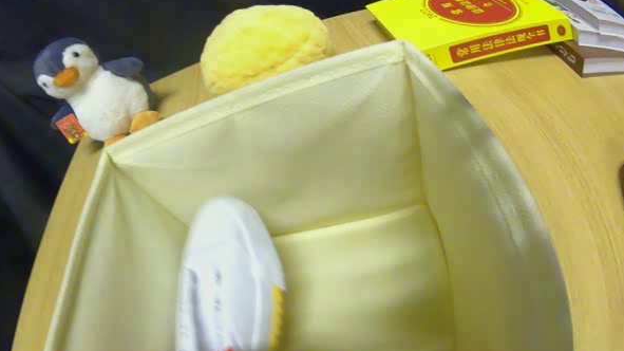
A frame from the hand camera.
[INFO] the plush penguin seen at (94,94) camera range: 41 cm.
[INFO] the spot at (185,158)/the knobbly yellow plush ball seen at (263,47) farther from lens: The knobbly yellow plush ball seen at (263,47).
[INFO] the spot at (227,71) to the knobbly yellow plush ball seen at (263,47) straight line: 5 cm.
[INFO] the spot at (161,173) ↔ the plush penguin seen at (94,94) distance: 31 cm.
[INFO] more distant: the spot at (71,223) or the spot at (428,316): The spot at (71,223).
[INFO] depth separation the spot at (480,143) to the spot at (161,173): 8 cm.
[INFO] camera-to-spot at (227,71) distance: 37 cm.
